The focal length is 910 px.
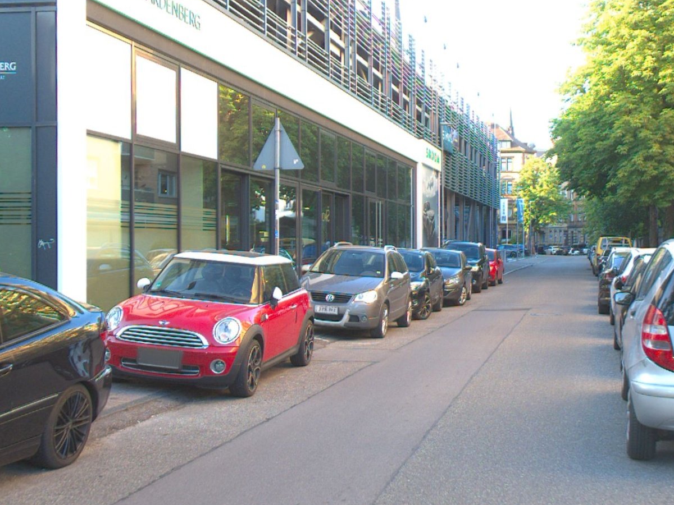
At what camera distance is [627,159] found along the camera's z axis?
41.8 meters

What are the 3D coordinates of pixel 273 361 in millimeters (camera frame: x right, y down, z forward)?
(-734, 1211, 10721)

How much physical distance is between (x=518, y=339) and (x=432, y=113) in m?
29.2

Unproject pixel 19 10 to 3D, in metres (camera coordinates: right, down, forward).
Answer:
(-4.33, -3.16, 12.74)

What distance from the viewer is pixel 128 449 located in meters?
7.50

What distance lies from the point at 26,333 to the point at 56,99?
669 cm

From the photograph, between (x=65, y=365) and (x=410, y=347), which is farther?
(x=410, y=347)

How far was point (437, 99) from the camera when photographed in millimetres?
44411

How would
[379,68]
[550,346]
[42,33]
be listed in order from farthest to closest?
[379,68], [550,346], [42,33]

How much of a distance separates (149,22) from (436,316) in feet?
30.4

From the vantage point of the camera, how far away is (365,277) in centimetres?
1595

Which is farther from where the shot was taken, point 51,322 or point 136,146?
point 136,146

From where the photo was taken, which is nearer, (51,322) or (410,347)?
(51,322)

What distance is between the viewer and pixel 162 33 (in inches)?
609

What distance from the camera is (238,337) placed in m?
9.53

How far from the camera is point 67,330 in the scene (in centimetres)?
694

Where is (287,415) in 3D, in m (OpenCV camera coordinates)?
(-0.46, 1.48, 8.71)

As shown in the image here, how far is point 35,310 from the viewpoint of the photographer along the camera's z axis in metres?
6.53

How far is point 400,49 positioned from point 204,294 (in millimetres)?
26803

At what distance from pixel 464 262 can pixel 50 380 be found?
65.7ft

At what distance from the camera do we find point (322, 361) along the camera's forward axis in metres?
12.7

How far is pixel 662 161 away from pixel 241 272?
33.2 m

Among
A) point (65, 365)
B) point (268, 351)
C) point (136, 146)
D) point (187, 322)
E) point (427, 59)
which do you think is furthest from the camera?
point (427, 59)
